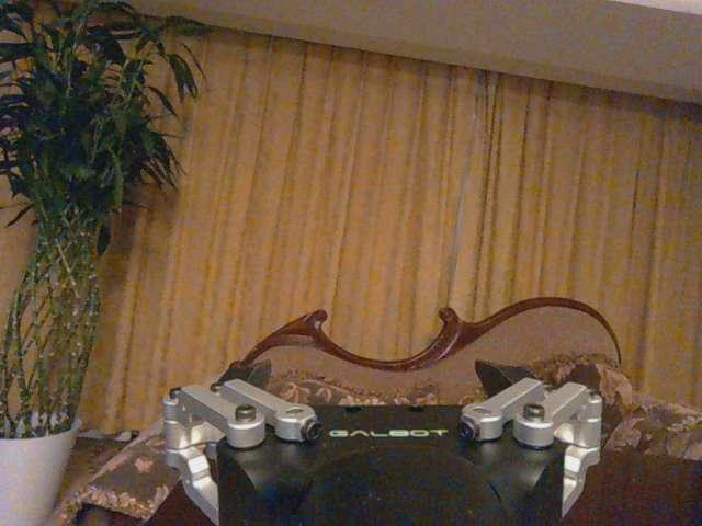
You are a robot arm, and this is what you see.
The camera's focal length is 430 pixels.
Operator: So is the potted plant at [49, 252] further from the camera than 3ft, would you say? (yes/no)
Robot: Yes.
